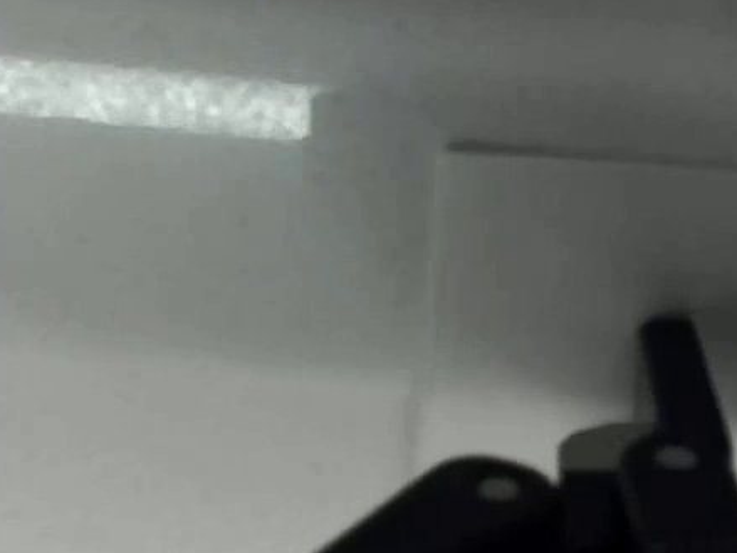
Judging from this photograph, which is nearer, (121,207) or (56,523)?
(121,207)

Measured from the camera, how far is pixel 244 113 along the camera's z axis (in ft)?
0.516

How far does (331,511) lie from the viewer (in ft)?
0.594

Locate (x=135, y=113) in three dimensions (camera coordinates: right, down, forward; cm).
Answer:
(-2.9, -2.0, 15.9)

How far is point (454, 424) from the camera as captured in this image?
6.83 inches

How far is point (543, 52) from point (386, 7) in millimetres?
20

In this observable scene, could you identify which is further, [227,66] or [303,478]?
[303,478]

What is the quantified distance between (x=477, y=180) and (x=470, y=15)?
2.1 centimetres

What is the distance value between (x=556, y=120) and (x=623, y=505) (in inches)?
2.19

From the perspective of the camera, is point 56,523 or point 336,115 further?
point 56,523

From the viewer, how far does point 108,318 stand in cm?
17.1

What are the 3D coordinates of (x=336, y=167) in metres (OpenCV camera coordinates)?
(-0.004, -0.014, 0.159)

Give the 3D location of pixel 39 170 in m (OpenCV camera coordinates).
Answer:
(-0.041, -0.013, 0.163)

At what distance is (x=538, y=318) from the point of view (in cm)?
16.6

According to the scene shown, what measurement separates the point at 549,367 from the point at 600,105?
0.038 m

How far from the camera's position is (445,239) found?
162 mm

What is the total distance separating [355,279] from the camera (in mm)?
166

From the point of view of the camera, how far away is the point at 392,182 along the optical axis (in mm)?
160

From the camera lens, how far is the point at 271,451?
177 mm

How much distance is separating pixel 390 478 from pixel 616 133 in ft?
0.196

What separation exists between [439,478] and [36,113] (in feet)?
0.240
